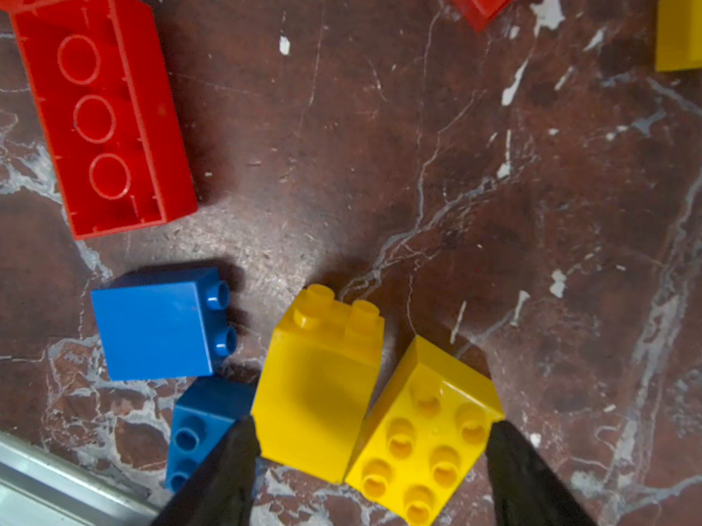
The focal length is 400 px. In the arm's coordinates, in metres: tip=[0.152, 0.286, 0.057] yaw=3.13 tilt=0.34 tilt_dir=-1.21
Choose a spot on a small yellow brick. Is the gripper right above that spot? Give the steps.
Small yellow brick: at (425, 430)
Spot straight below the gripper: (371, 391)
Gap right in the picture ≈ 0.016 m
Gap up in the picture ≈ -0.019 m
Picture right, in the arm's axes = (cos(yaw), sin(yaw)) = (cos(3.13), sin(3.13)) = (-1.000, 0.012)
Picture up, in the arm's axes = (-sin(yaw), cos(yaw)) = (-0.012, -1.000)
Move = gap right * picture right + gap up * picture up = 0.016 * (-1.000, 0.012) + (-0.019) * (-0.012, -1.000) = (-0.016, 0.019) m
Goal = tip + move = (0.152, 0.286) + (-0.016, 0.019) = (0.136, 0.305) m
Length of the move = sqrt((-0.016)^2 + 0.019^2) = 0.025 m
Lined up (within 0.02 m)? 0.025 >= 0.02, so no
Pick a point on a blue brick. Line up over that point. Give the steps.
Blue brick: at (168, 335)
Spot straight below the gripper: (371, 391)
Gap right in the picture ≈ -0.070 m
Gap up in the picture ≈ 0.005 m
Picture right, in the arm's axes = (cos(yaw), sin(yaw)) = (cos(3.13), sin(3.13)) = (-1.000, 0.012)
Picture up, in the arm's axes = (-sin(yaw), cos(yaw)) = (-0.012, -1.000)
Move = gap right * picture right + gap up * picture up = -0.070 * (-1.000, 0.012) + 0.005 * (-0.012, -1.000) = (0.070, -0.006) m
Goal = tip + move = (0.152, 0.286) + (0.070, -0.006) = (0.222, 0.280) m
Length of the move = sqrt(0.070^2 + (-0.006)^2) = 0.070 m
Lined up before the move (within 0.02 m)? 0.070 >= 0.02, so no
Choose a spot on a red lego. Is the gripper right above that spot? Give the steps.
Red lego: at (87, 37)
Spot straight below the gripper: (371, 391)
Gap right in the picture ≈ -0.083 m
Gap up in the picture ≈ 0.093 m
Picture right, in the arm's axes = (cos(yaw), sin(yaw)) = (cos(3.13), sin(3.13)) = (-1.000, 0.012)
Picture up, in the arm's axes = (-sin(yaw), cos(yaw)) = (-0.012, -1.000)
Move = gap right * picture right + gap up * picture up = -0.083 * (-1.000, 0.012) + 0.093 * (-0.012, -1.000) = (0.082, -0.094) m
Goal = tip + move = (0.152, 0.286) + (0.082, -0.094) = (0.234, 0.192) m
Length of the move = sqrt(0.082^2 + (-0.094)^2) = 0.125 m
Lined up (within 0.02 m)? 0.125 >= 0.02, so no
